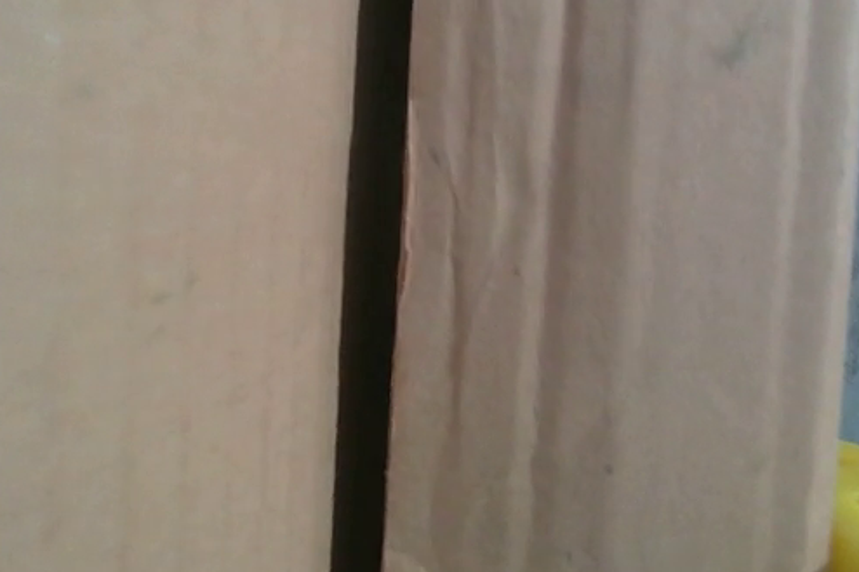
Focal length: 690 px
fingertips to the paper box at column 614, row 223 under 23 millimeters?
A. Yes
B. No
B.
